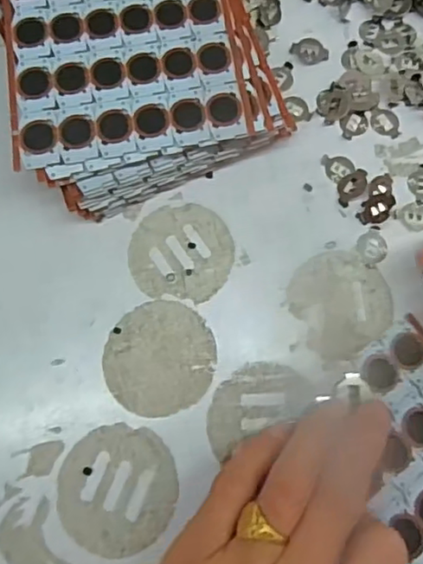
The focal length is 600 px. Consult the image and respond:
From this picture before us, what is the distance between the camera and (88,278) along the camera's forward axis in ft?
1.041

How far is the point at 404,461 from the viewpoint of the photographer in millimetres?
298

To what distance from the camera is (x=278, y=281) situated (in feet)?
1.033

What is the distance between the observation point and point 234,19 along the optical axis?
0.991ft

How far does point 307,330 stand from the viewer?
0.310 meters

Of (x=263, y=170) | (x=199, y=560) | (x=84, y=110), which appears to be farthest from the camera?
(x=263, y=170)

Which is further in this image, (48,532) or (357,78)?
(357,78)

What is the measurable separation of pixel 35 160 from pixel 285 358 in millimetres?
155

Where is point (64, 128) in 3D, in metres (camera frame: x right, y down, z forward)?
(-0.072, -0.076, 0.290)

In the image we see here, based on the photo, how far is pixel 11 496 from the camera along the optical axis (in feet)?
0.992

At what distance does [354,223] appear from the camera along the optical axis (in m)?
0.321

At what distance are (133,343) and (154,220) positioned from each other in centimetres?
6.5

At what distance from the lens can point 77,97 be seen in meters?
0.293

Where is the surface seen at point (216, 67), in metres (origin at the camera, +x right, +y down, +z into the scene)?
(0.002, -0.111, 0.296)

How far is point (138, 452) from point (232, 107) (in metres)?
0.171

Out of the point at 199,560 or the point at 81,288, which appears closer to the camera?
the point at 199,560

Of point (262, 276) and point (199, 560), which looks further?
point (262, 276)

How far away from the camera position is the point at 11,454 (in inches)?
11.96

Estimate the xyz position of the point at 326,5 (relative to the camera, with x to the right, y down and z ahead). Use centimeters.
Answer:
(7.1, -17.0, 34.5)

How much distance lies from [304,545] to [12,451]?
142mm

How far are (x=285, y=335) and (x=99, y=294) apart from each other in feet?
0.316

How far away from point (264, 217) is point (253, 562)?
0.158m

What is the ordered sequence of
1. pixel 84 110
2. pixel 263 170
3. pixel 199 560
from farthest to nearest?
pixel 263 170 > pixel 84 110 > pixel 199 560
